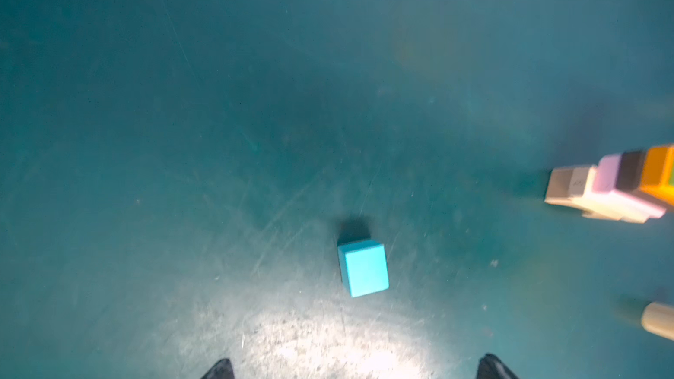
After rotating the image a quarter turn to the left, would the tan short cylinder at (673, 323) sit above or below the teal cube at (365, 275)?
[a] below [b] above
b
If we cropped this photo down to only its left half, would the tan short cylinder at (673, 323) still be in it?
[a] yes [b] no
b
